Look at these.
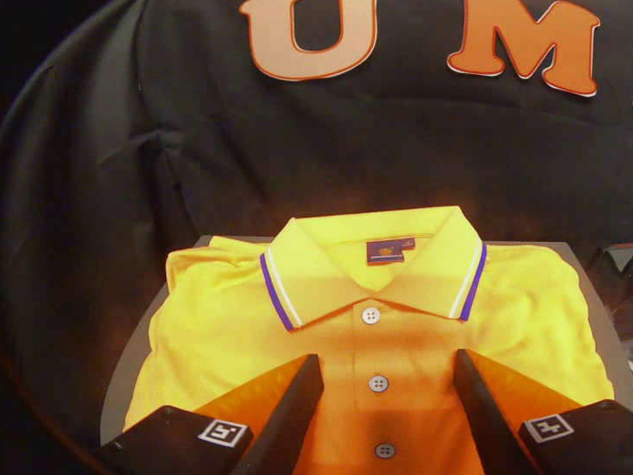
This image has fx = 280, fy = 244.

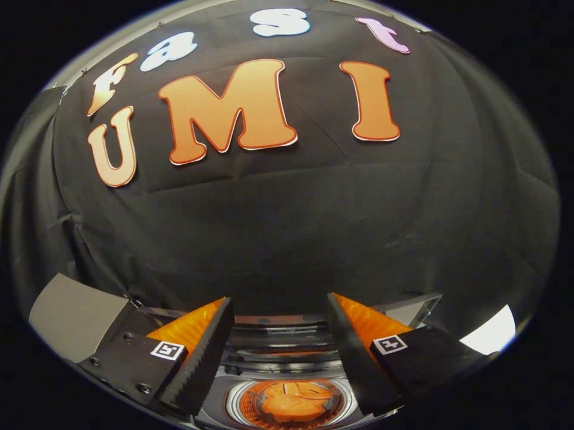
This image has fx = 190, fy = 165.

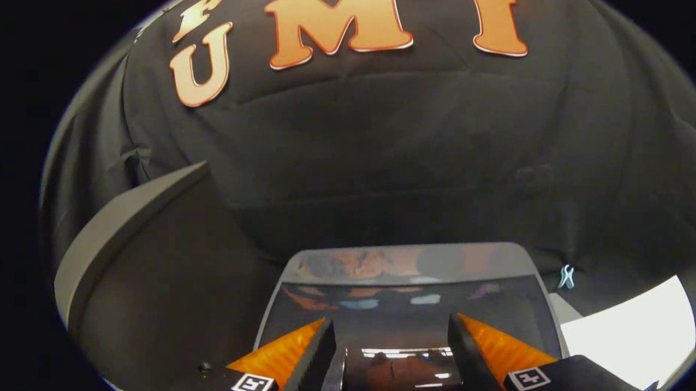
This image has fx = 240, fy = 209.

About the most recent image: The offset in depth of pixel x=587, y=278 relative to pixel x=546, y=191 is 118 millimeters.
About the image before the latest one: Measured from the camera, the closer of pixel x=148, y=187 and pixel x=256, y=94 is pixel x=256, y=94.
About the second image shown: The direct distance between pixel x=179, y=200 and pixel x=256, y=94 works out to 428 millimeters.
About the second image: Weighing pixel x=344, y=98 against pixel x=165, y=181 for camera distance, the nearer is pixel x=344, y=98.
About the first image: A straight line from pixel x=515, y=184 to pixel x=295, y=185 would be 544 millimeters long.
